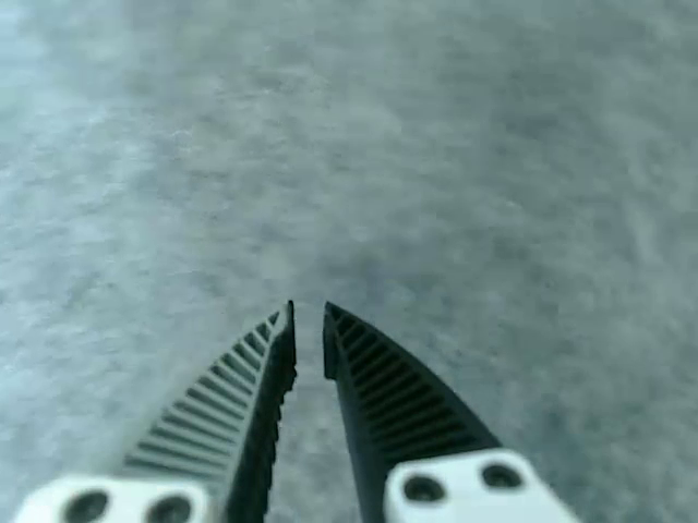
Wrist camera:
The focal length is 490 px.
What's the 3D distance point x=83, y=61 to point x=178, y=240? approximately 6.3 cm
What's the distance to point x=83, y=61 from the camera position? approximately 15.6 cm
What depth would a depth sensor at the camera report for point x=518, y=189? approximately 16.2 cm
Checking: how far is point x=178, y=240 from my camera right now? approximately 15.8 cm
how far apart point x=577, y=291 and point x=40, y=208 approximately 17.4 cm
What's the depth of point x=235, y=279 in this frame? approximately 15.9 cm
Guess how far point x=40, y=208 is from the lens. approximately 15.6 cm
